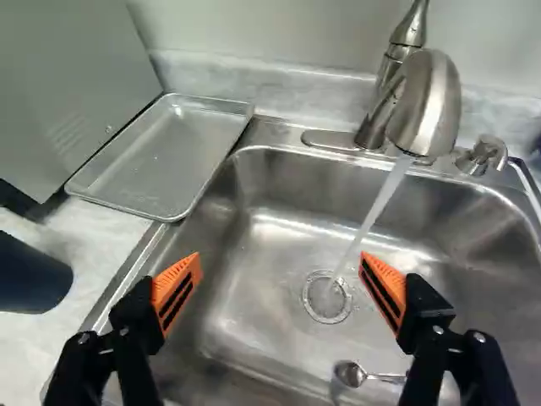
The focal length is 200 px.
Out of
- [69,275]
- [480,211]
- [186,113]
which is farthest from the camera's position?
[186,113]

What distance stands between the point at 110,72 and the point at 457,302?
2.624ft

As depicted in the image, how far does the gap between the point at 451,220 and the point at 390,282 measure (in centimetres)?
39.0

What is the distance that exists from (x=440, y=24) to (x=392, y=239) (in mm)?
419

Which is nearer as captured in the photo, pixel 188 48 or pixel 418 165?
pixel 418 165

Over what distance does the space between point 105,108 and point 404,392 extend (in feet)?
1.764

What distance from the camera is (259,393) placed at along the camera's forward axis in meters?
0.352

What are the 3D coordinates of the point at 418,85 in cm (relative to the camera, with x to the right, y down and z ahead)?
(11.2, -10.3, 15.9)

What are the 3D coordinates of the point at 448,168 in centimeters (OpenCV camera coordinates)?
(32.4, -8.4, 38.0)

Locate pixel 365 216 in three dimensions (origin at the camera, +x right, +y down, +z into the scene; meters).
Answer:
(0.207, 0.008, 0.478)

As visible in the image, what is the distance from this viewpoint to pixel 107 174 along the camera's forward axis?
375mm

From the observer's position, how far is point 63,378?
8.1cm

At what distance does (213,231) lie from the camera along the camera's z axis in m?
0.405

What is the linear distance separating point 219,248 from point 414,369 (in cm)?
40.5

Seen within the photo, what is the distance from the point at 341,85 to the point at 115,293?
0.525m

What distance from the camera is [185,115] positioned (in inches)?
19.26

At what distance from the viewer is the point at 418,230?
1.515 feet

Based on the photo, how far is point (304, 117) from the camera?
0.473 metres

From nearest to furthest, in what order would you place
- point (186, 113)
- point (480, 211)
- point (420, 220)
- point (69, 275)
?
1. point (69, 275)
2. point (480, 211)
3. point (420, 220)
4. point (186, 113)

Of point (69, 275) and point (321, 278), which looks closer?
point (69, 275)

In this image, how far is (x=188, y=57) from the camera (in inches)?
17.62

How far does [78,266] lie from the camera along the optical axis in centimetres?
28.4
